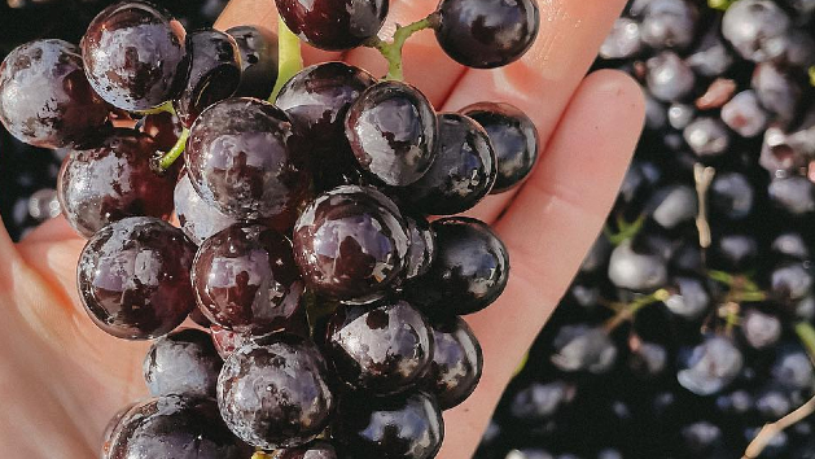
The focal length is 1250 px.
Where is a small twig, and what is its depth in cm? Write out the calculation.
Position in the image: (702, 204)
Edge pixels: (701, 164), (704, 253)
Apparent size = √((704 − 701)² + (253 − 164)²) = 89 px
Actual size ≈ 2.0 cm
Depth = focal length × actual size / apparent size = 1250 × 2.0 / 89 = 28.1 cm
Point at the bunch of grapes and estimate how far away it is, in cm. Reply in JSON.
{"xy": [280, 270], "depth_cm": 19.3}
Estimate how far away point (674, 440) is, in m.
0.281
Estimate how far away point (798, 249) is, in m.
0.275
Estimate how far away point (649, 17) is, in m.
0.276
